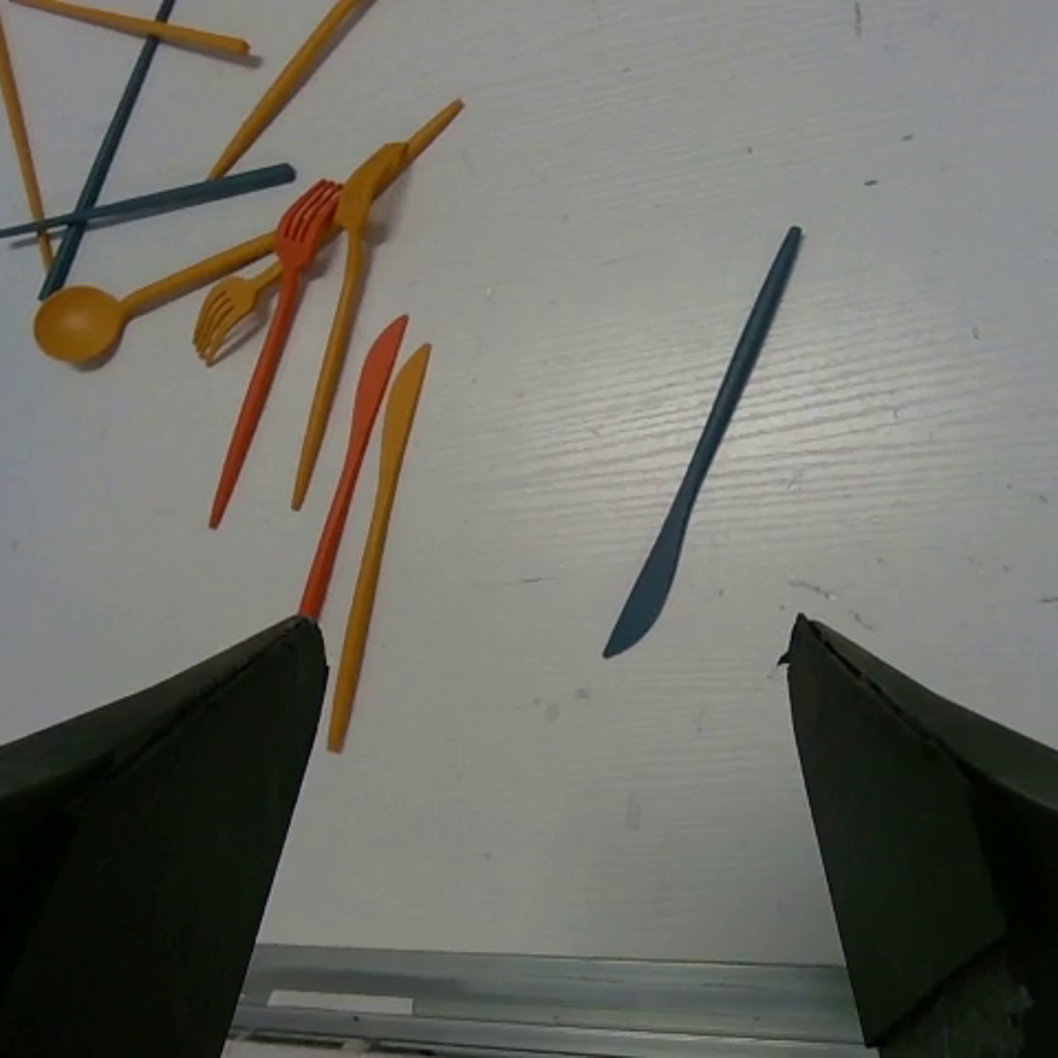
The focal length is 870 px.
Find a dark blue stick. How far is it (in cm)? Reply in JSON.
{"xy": [657, 578], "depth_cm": 35.2}
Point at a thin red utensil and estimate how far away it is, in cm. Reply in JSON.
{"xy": [309, 214], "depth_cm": 40.2}
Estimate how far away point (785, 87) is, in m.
0.349
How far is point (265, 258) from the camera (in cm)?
42.3
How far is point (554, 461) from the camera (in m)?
0.369
